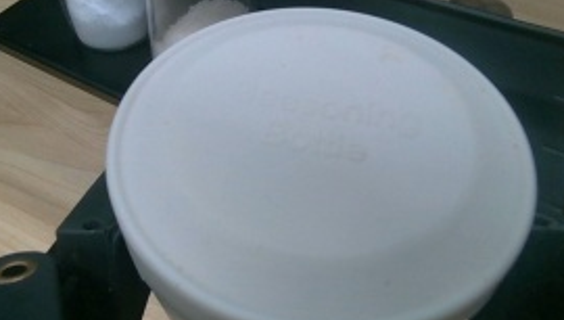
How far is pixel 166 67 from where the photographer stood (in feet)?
0.24

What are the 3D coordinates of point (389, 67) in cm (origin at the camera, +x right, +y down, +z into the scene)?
(1.7, -1.5, 7.4)

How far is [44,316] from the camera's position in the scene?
55 millimetres

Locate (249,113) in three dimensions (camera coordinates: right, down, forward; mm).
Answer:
(-5, -7, 67)

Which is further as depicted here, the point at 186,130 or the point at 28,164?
the point at 28,164

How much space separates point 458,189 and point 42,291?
0.188 feet

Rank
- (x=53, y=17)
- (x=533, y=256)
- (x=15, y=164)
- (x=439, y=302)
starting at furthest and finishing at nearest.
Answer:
(x=53, y=17)
(x=15, y=164)
(x=533, y=256)
(x=439, y=302)

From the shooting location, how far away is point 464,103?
0.07 m

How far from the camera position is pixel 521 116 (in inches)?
10.75

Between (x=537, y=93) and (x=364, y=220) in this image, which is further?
(x=537, y=93)

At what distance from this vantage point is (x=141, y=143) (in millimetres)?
64

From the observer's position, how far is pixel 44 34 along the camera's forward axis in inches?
11.57

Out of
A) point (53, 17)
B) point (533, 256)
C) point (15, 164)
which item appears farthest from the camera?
point (53, 17)

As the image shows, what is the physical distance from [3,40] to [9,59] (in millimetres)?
13

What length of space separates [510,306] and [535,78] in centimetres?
26.0

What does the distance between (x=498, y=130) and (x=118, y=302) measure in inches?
2.49

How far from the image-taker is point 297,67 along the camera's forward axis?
73 mm

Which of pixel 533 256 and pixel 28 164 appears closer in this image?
pixel 533 256

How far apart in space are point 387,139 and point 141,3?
0.811 ft

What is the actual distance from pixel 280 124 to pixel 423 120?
21 millimetres

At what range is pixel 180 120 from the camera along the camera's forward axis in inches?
2.62

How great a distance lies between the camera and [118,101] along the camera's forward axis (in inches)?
10.38

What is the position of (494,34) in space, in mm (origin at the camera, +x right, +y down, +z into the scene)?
(144, -86, 317)
